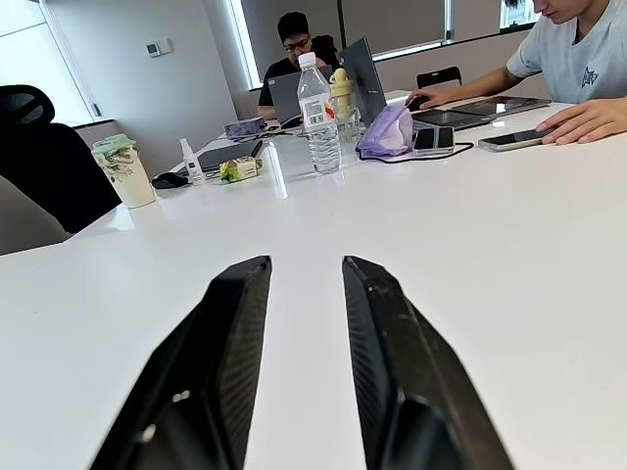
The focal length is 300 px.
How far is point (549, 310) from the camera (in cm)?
21.1
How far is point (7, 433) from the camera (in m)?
0.213
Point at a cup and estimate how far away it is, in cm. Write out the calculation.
Pixel: (116, 154)
Edges: (110, 137), (135, 207)
Span in pixels = √((135 − 110)² + (207 − 137)²) = 74 px
True span ≈ 15.2 cm
Depth = focal length × true span ÷ span in pixels = 300 × 15.2 ÷ 74 = 61.6 cm
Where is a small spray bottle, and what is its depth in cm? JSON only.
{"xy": [197, 176], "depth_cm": 73.9}
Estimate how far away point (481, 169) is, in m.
0.456
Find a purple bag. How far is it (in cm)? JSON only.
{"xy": [388, 134], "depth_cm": 61.6}
